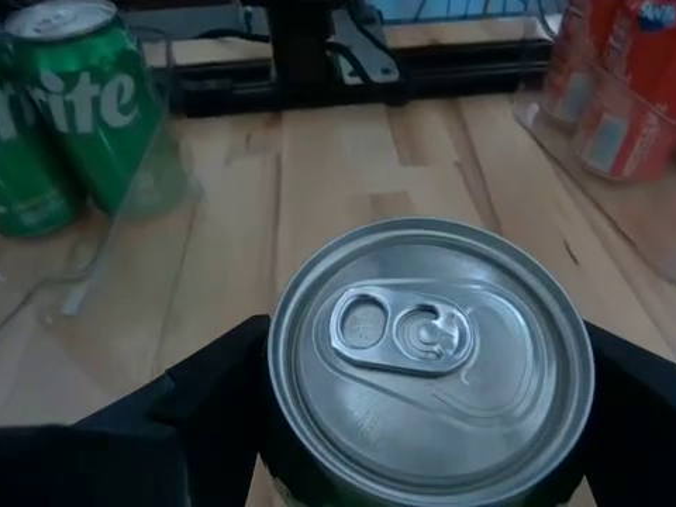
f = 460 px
what is distance of pixel (473, 464) to the camera
Give it in centimetres.
Answer:
6.7cm
How far does the camera sit from pixel (164, 142), in centimetres?
Answer:
30.2cm
delta depth pixel (493, 73) vs pixel (92, 173), in centimetres?
Answer:
12.3cm
Please compute the straight-line distance between pixel (190, 303) and pixel (493, 73). Give it in centimetres.
Answer:
33.0cm
